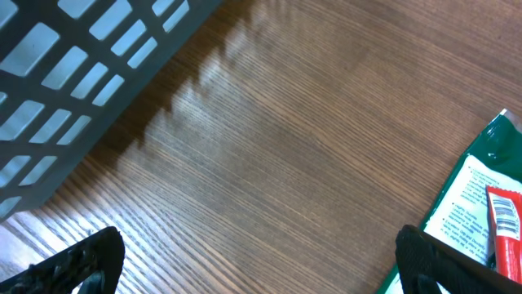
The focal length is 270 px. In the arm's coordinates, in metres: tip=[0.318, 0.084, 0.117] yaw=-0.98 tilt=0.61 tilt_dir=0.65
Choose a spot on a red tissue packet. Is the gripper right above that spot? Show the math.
Red tissue packet: pixel (504, 200)
Going straight down, the gripper lands at: (266, 211)
Error right in the image ≈ 0.182 m
Error up in the image ≈ 0.011 m
Image right, in the arm's axes = (cos(yaw), sin(yaw)) = (cos(-0.98), sin(-0.98)) = (0.557, -0.830)
Image up, in the arm's axes = (-sin(yaw), cos(yaw)) = (0.830, 0.557)
Move = error right × image right + error up × image up = 0.182 × (0.557, -0.830) + 0.011 × (0.830, 0.557) = (0.111, -0.145) m
Goal = tip + move = (0.318, 0.084) + (0.111, -0.145) = (0.429, -0.061) m
Distance to move = √(0.111² + (-0.145)²) = 0.183 m
Lined up (within 0.02 m)? 0.183 ≥ 0.02, so no
